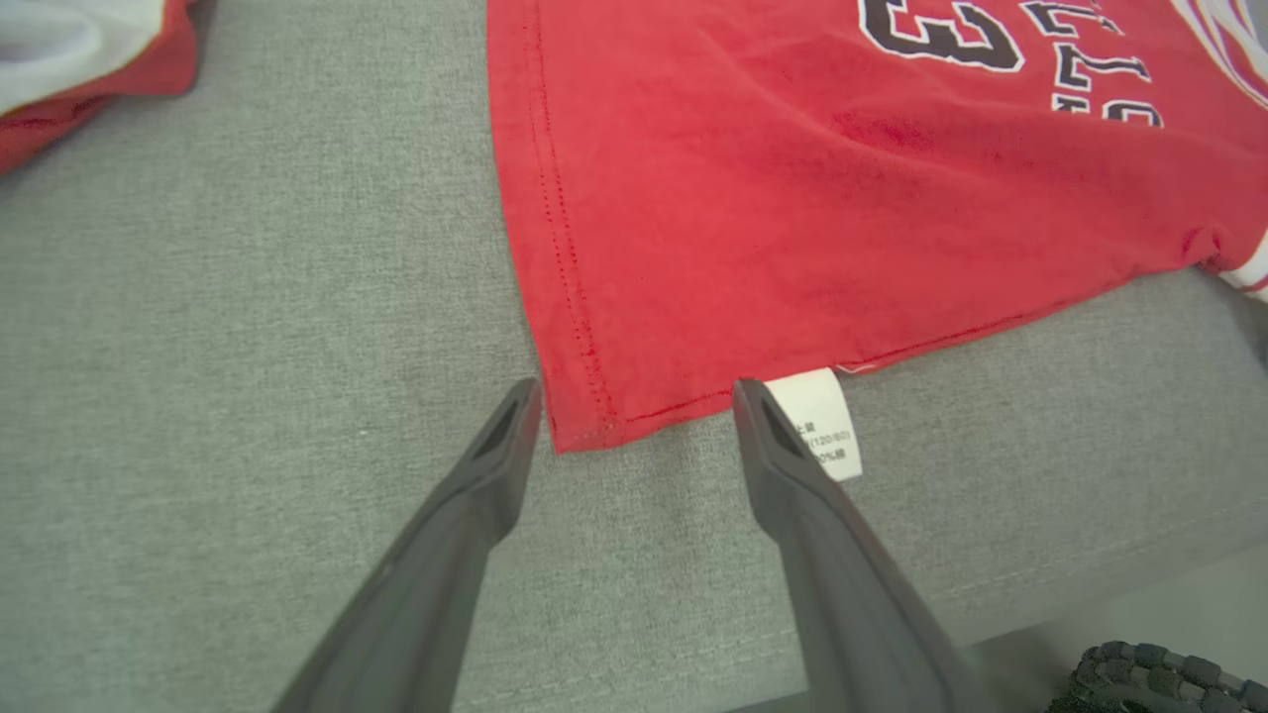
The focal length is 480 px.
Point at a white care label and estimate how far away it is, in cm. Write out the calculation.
Pixel: (821, 420)
Endpoints: (796, 374), (862, 473)
Span in pixels = √((862 − 796)² + (473 − 374)²) = 119 px
Real span ≈ 3.0 cm
Distance = focal length × real span ÷ span in pixels = 480 × 3.0 ÷ 119 = 12.1 cm
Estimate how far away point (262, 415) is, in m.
0.12
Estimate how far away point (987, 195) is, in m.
0.17
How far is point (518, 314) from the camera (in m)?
0.13
